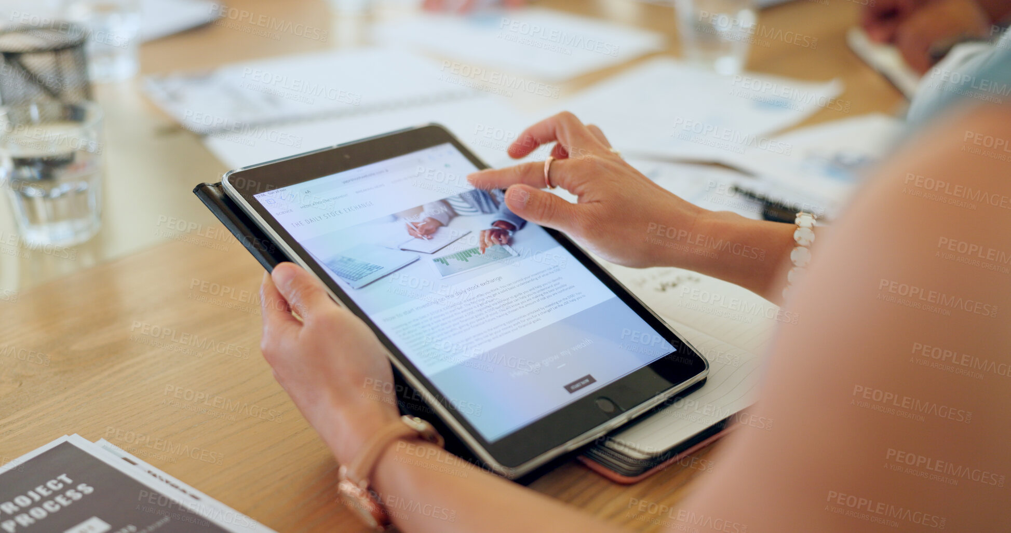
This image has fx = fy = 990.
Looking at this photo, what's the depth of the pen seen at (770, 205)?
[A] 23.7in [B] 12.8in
A
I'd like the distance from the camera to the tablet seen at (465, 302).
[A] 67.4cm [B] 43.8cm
B
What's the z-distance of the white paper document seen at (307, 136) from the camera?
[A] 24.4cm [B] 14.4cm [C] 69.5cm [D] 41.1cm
C
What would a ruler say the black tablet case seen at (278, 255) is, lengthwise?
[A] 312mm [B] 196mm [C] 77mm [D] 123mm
B
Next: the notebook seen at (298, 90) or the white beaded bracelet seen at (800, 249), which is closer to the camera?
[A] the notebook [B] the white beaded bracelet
B
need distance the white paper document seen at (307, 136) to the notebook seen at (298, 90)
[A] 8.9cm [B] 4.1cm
A
